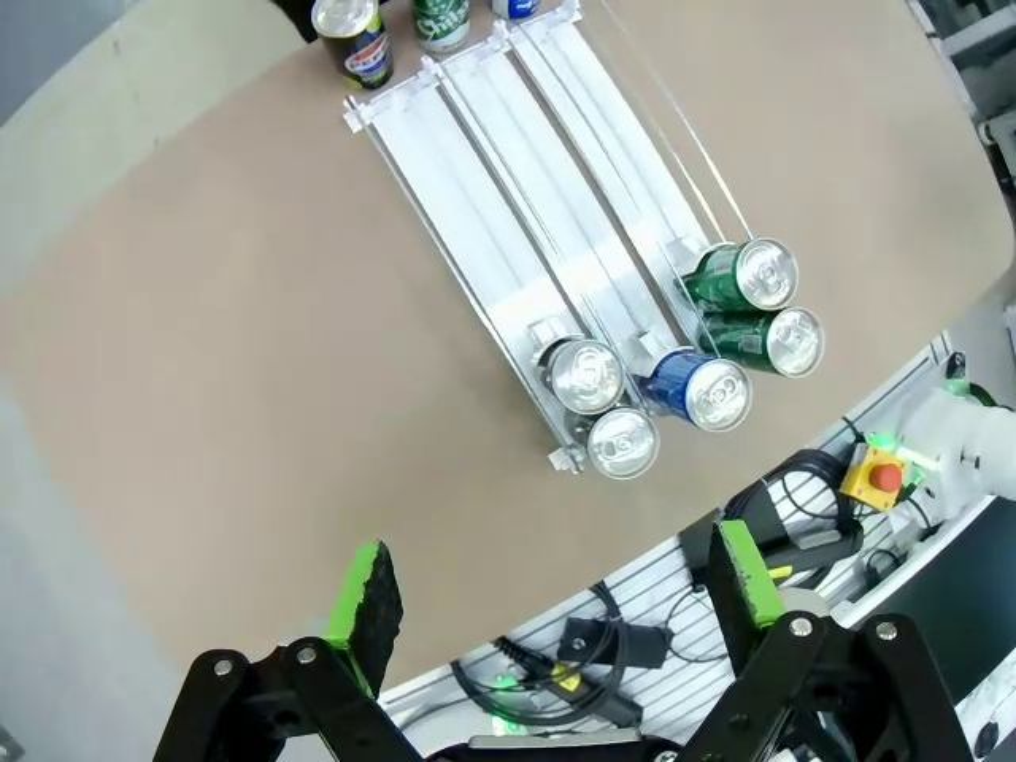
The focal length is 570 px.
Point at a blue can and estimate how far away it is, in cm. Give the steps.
Location: (704, 389)
Endpoints: (682, 417), (712, 358)
Size in pixels = sqrt((712 - 682)**2 + (417 - 358)**2) = 66 px
Physical size ~ 4.7 cm
Distance from the camera = focal length * physical size / size in pixels = 570 * 4.7 / 66 = 40.6 cm
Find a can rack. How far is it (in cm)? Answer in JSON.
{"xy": [545, 194], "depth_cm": 48.7}
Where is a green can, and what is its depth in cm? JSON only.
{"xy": [781, 342], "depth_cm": 38.3}
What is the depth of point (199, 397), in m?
0.49
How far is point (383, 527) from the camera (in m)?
0.53
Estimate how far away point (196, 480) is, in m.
0.51
